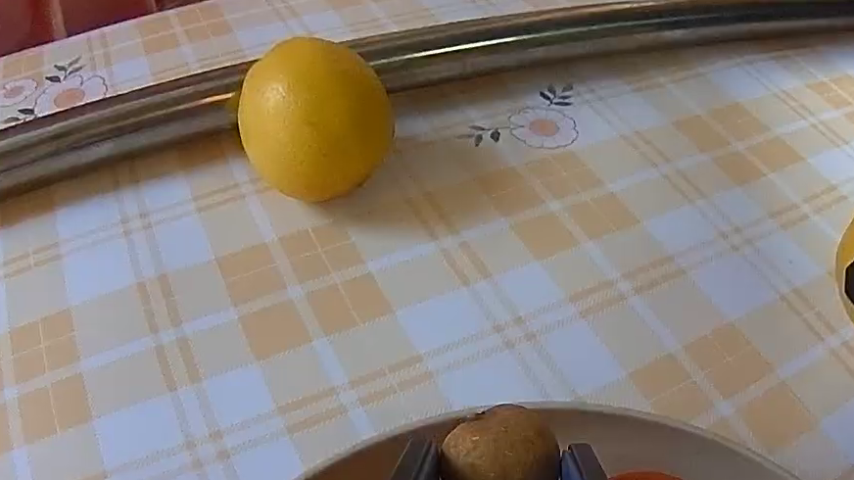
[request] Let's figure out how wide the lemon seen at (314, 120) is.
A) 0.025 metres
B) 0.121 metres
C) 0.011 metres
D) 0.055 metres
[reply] D)
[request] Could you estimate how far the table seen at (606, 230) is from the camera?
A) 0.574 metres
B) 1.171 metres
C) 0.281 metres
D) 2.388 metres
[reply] C)
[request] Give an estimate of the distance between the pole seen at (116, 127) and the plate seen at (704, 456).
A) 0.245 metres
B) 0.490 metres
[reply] A)
